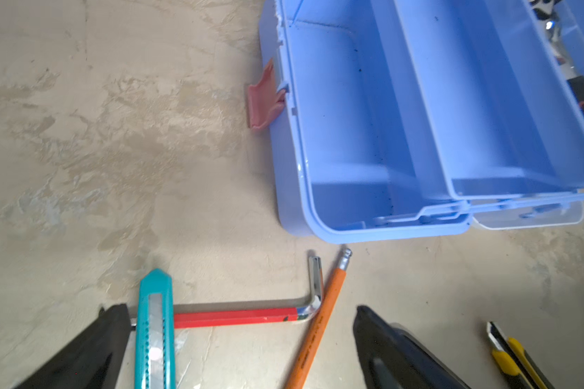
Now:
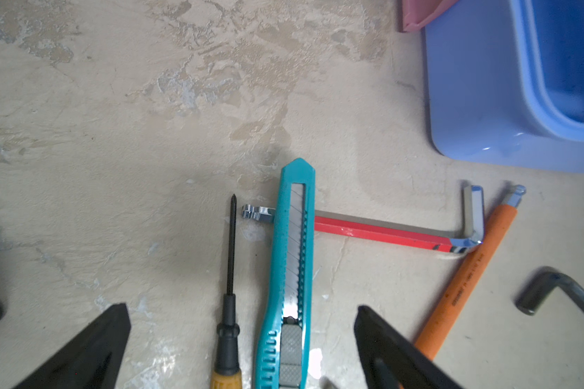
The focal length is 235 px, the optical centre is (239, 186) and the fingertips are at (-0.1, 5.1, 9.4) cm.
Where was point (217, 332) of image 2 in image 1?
out of view
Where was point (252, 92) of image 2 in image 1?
[120, 199]
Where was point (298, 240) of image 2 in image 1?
[160, 346]
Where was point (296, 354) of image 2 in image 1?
out of view
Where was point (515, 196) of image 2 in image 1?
[344, 259]
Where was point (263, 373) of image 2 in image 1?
out of view
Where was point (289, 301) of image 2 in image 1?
out of view
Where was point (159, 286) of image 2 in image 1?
out of view
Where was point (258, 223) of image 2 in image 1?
[128, 330]
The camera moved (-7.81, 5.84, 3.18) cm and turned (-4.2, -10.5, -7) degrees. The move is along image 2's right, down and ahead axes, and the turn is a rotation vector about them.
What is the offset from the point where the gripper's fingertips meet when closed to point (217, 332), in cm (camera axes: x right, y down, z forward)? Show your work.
In image 1: out of view, so can't triangulate
Depth by eye ≈ 15.2 cm
Right of the camera ≈ -1.4 cm
Down from the camera ≈ 8.9 cm
From the fingertips = (right, down, depth) − fingertips = (-1.4, 8.9, 15.2) − (-0.1, 5.1, 9.4) = (-1.3, 3.8, 5.8) cm
Between the fingers? no
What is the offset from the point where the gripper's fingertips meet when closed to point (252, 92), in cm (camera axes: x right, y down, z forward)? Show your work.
In image 1: (120, 199)
Lens distortion: small
Without the rotation = (120, 199) rotated by (4.2, 10.5, 7) degrees = (170, 170)
Disparity in x = 170 − 252 = -82 px
Pixels from centre = 170 − 239 = -69 px
Depth = (focal length × move right − pixels from centre × move ahead) / disparity = (235 × (-7.81) − (-69) × 3.18) / (-82) = (-1835.35 − (-219.42)) / (-82) = -1615.93 / (-82) = 19.7 cm
Right of the camera ≈ 1.1 cm
Down from the camera ≈ -7.4 cm
From the fingertips = (right, down, depth) − fingertips = (1.1, -7.4, 19.7) − (-0.1, 5.1, 9.4) = (1.2, -12.5, 10.3) cm
Between the fingers? no
